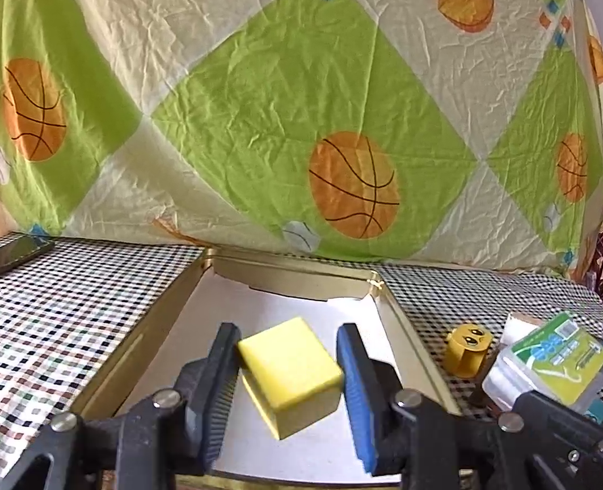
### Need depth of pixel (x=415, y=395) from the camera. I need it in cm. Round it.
8cm.

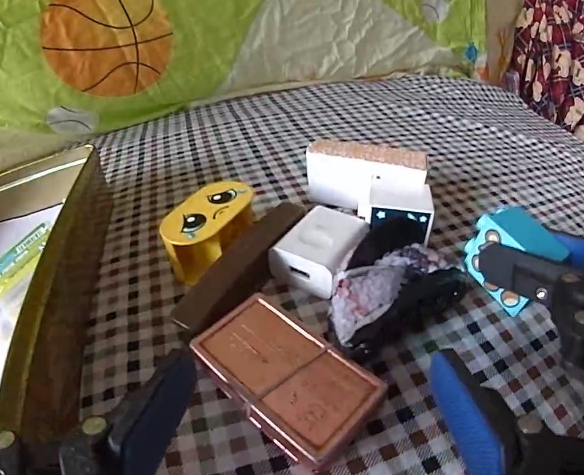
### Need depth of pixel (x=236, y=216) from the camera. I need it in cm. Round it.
18cm.

